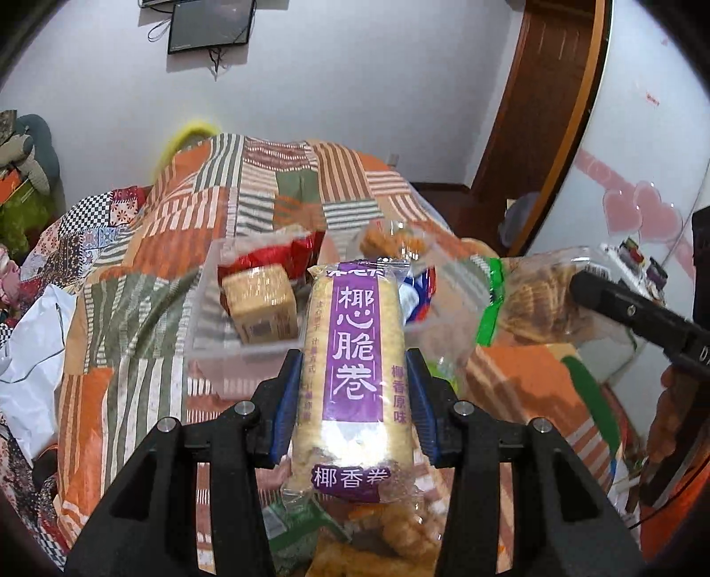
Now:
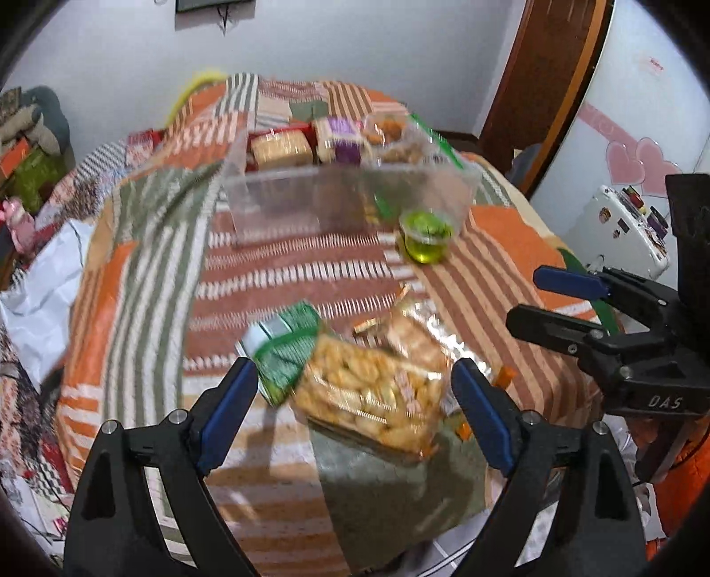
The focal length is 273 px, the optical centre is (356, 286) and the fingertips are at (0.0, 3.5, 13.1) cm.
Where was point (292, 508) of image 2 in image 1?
out of view
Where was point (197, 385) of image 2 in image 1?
[201, 556]
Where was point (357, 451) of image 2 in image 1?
out of view
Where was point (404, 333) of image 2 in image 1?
[402, 532]
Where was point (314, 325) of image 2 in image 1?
[313, 518]
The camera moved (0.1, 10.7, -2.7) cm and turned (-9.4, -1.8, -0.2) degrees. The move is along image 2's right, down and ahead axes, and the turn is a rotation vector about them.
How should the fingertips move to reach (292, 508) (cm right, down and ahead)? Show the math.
Same point in image 1: out of view, so can't triangulate
Estimated depth ≈ 11.3 cm
Right of the camera ≈ -3.6 cm
Down from the camera ≈ 12.6 cm
From the fingertips = (right, down, depth) - fingertips = (-3.6, 12.6, 11.3) - (0.0, 3.5, 13.1) = (-3.6, 9.1, -1.8) cm
Between the fingers? no
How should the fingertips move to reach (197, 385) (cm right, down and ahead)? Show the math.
Same point in image 1: (201, 556)
Lens distortion: too large to triangulate
Estimated depth ≈ 15.4 cm
Right of the camera ≈ -10.8 cm
Down from the camera ≈ 6.7 cm
From the fingertips = (right, down, depth) - fingertips = (-10.8, 6.7, 15.4) - (0.0, 3.5, 13.1) = (-10.8, 3.2, 2.3) cm
Between the fingers? no
